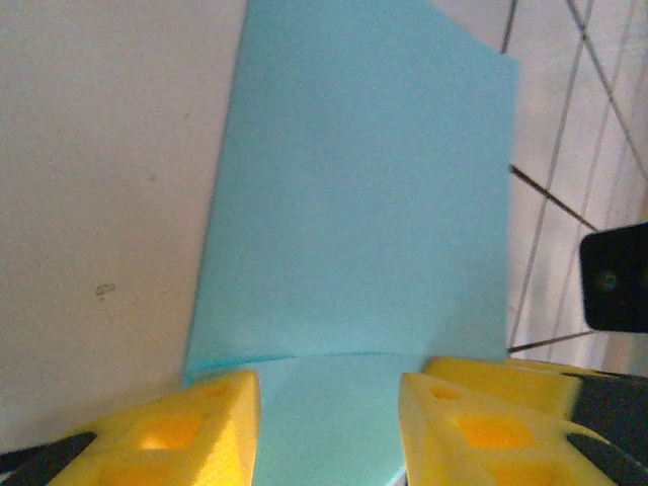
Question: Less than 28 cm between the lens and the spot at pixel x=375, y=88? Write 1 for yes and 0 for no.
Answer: 1

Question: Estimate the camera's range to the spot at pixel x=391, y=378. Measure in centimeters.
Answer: Approx. 15.4 cm

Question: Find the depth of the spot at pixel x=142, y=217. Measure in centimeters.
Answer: Approx. 7.8 cm

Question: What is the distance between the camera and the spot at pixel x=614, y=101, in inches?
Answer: Approx. 12.9 in

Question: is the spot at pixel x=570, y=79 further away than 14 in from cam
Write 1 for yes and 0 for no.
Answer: 0

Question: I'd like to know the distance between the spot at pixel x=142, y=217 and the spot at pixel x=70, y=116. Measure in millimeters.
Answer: Approx. 21 mm

